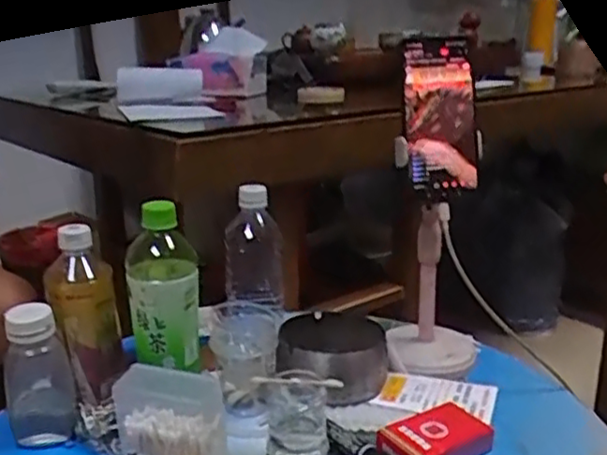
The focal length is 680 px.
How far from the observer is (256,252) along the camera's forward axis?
814 millimetres

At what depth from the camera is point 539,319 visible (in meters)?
2.029

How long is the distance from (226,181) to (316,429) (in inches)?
19.67

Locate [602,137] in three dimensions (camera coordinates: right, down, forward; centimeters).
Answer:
(89.7, -27.0, 206.6)

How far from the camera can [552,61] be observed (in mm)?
2178

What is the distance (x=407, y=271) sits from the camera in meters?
1.253

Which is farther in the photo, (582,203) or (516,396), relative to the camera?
(582,203)

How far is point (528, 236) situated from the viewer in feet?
6.397

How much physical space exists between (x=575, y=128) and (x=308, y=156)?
1276 mm

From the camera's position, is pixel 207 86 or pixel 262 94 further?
pixel 262 94

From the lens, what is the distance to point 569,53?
164.0 centimetres

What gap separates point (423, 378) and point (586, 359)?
1.579 meters

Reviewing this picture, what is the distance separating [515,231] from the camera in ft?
6.304

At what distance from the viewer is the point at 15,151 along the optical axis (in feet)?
4.223

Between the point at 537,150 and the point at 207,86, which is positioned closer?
the point at 207,86

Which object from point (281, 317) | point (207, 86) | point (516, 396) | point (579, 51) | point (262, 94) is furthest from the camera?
point (579, 51)

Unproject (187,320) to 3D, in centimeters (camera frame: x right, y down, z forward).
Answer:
(-10.9, 8.8, 63.0)

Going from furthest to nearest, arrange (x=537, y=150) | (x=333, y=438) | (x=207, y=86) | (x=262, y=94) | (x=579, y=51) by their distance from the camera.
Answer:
1. (x=537, y=150)
2. (x=579, y=51)
3. (x=262, y=94)
4. (x=207, y=86)
5. (x=333, y=438)

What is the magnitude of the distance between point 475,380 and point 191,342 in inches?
12.20

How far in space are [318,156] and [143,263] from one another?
46.4cm

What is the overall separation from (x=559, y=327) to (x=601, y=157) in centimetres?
52.4

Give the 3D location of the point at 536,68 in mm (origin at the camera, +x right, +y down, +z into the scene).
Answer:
(708, -483, 2098)

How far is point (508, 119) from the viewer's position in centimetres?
184.4
